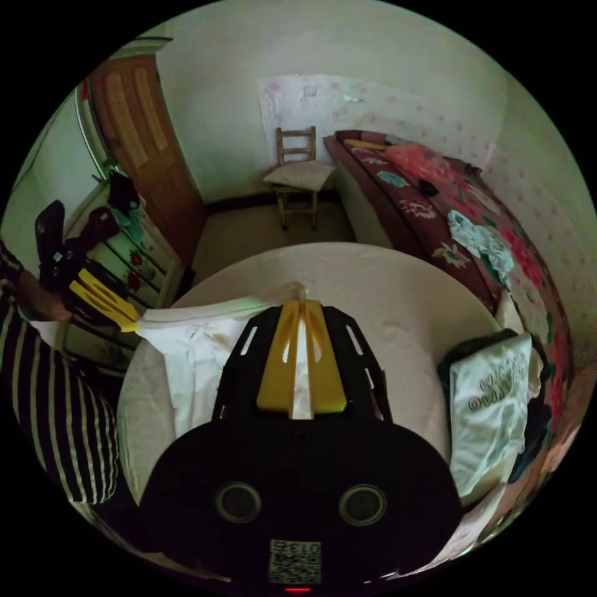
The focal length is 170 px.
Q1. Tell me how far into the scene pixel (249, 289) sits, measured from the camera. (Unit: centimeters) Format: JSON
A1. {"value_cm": 36.0}

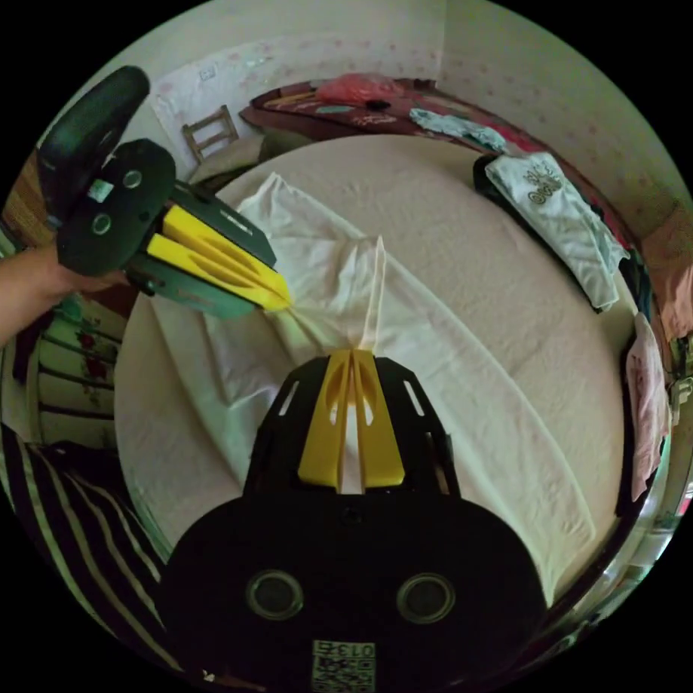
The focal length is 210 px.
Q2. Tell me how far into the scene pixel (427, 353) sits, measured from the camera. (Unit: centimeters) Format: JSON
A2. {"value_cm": 19.4}

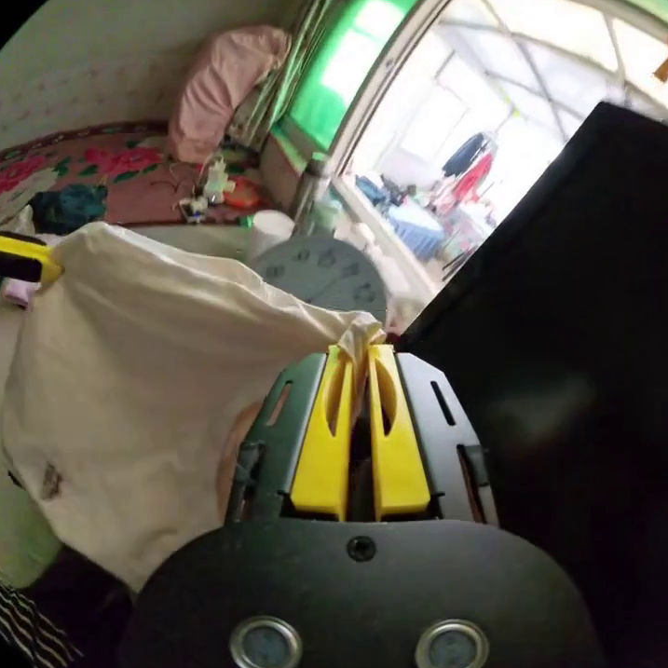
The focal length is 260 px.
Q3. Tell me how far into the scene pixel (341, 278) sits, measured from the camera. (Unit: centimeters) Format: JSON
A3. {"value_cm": 48.1}

